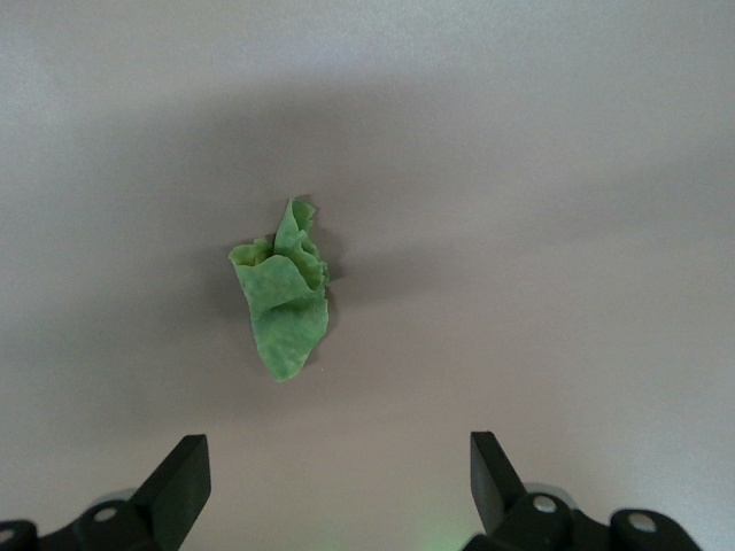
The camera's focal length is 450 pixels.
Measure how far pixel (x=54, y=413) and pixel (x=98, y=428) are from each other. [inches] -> about 1.5 in
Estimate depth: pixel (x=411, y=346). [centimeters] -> about 35.5 cm
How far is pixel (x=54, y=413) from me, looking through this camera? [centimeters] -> about 38.2 cm
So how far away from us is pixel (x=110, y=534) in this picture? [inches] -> about 3.8 in
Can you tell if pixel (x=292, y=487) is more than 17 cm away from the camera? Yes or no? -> yes
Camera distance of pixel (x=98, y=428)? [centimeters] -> about 39.1 cm
